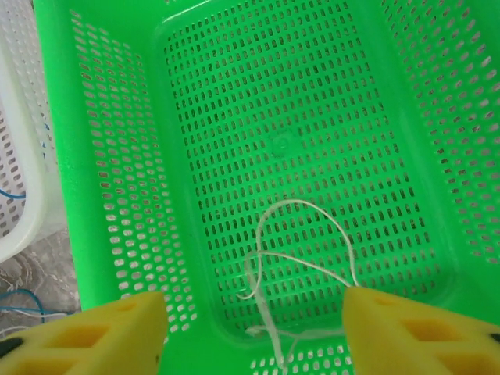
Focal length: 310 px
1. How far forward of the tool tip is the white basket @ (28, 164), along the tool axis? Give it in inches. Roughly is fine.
Approximately 4 inches.
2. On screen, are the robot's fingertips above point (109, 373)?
Yes.
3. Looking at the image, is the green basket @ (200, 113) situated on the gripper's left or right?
Left.
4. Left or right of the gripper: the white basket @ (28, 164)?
Left.
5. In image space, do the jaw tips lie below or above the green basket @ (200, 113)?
Below.
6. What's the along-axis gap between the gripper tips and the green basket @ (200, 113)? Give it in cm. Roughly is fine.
Approximately 21 centimetres.
